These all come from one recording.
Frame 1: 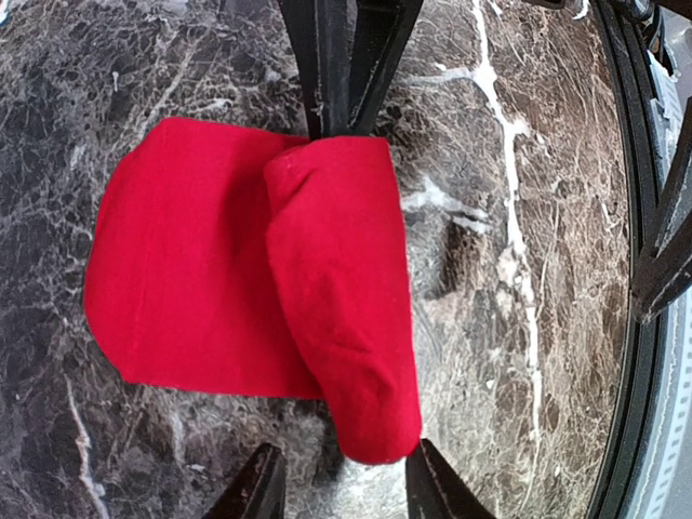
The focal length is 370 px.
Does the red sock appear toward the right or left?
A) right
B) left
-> B
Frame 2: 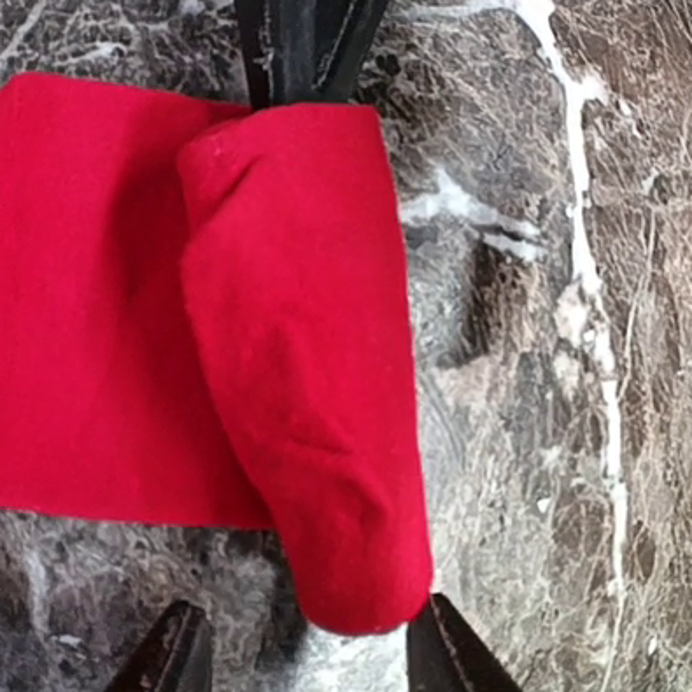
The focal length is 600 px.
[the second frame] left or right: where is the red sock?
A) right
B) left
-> B
